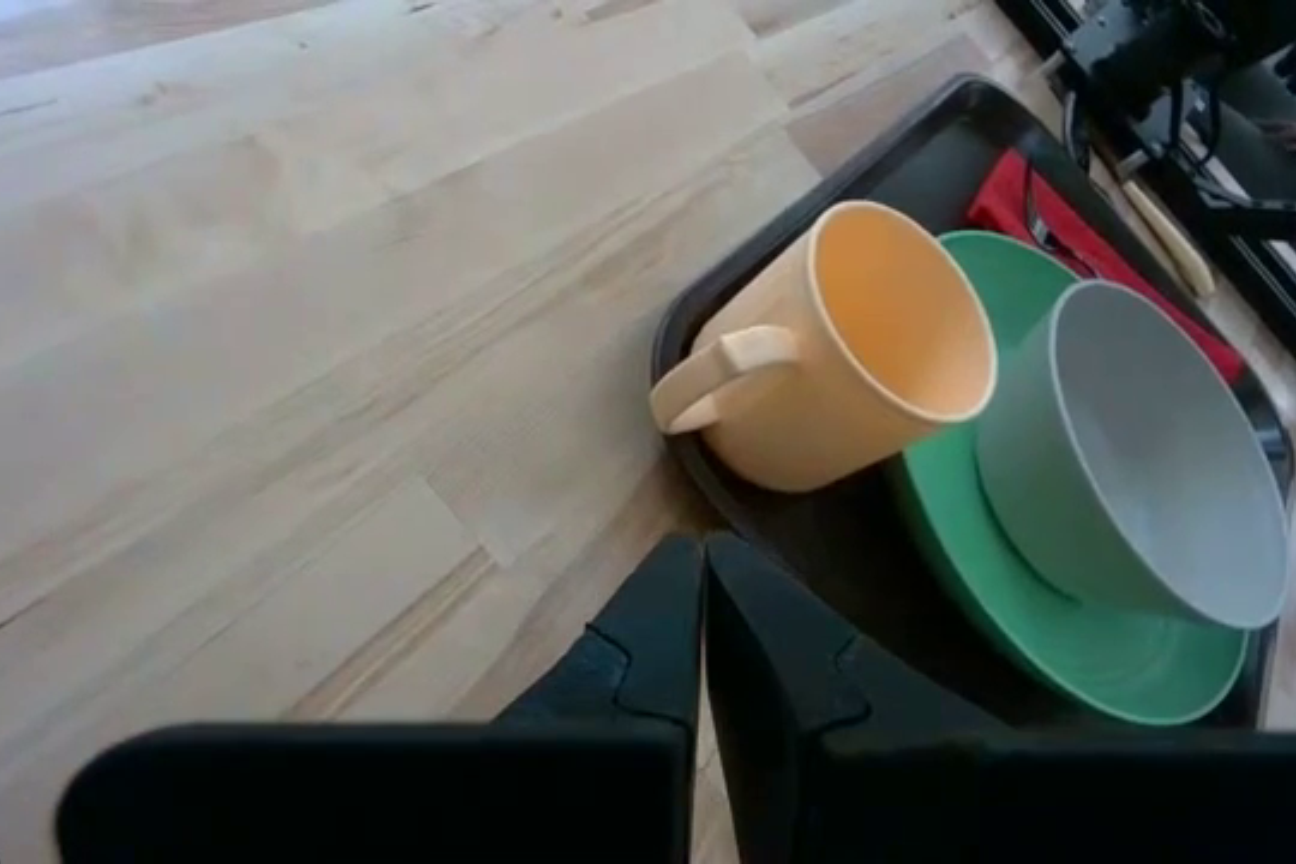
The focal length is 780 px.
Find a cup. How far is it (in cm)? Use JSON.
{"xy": [838, 363], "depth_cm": 25.0}
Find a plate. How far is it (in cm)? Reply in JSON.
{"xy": [1148, 668], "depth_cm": 36.5}
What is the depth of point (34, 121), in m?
0.242
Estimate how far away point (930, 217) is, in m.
0.468
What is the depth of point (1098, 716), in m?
0.363
